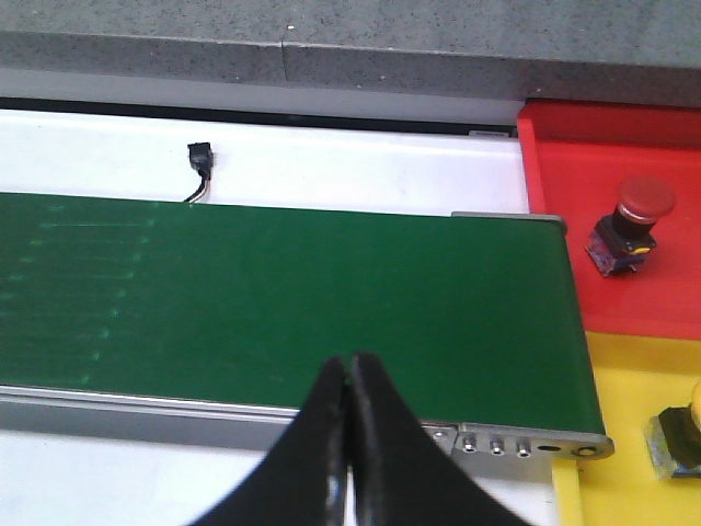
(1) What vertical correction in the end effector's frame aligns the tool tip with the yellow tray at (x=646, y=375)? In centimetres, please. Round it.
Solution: The up/down move of the end effector in its own frame that lines it up with the yellow tray at (x=646, y=375) is 14 cm down.
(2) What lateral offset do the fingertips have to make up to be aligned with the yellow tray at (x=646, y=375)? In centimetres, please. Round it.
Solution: The lateral shift required before the jaws line up with the yellow tray at (x=646, y=375) is 20 cm to the right.
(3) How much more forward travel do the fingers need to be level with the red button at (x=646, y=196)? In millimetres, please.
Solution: Measured along the approach axis, the fingertips are short of the red button at (x=646, y=196) by 267 mm.
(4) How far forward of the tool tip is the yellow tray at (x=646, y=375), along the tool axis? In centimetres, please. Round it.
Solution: The gripper's remaining advance to be level with the yellow tray at (x=646, y=375) is 22 cm.
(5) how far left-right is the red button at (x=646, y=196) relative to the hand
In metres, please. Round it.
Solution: The side-to-side move that centers the gripper on the red button at (x=646, y=196) is 0.20 m to the right.
